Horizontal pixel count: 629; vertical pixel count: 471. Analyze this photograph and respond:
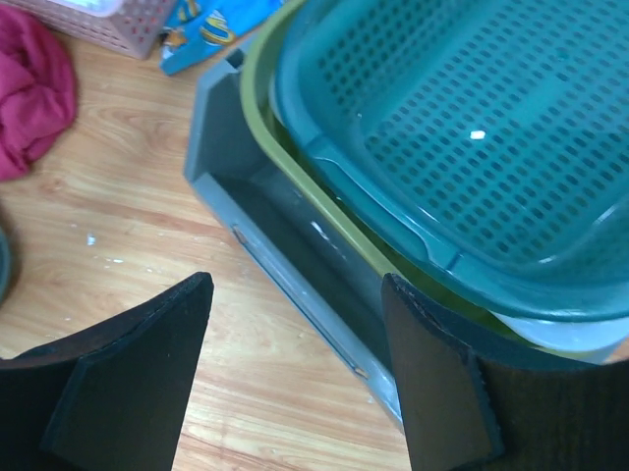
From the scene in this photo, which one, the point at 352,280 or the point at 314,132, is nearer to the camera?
the point at 314,132

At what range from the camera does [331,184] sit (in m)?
0.217

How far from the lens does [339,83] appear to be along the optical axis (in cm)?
29.5

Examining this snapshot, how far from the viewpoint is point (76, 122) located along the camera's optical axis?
453 mm

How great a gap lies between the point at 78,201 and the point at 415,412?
0.446 meters

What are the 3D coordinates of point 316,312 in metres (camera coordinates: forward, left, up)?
(0.294, -0.004, -0.061)

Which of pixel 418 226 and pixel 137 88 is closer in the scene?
pixel 418 226

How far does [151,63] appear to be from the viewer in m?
0.463

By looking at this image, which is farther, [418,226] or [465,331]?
[418,226]

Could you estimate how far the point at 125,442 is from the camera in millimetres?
83

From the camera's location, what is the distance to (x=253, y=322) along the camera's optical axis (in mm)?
383

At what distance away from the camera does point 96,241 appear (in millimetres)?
417

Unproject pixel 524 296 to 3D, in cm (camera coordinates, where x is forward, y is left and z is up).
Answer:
(17.4, -9.7, -2.9)

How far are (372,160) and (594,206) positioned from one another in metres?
0.174

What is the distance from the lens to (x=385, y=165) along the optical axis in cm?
33.6

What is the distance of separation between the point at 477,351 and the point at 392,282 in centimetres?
6.0

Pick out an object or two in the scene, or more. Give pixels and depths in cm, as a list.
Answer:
- olive bin [324, 211]: 21.7 cm

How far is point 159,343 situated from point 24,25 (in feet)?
1.632
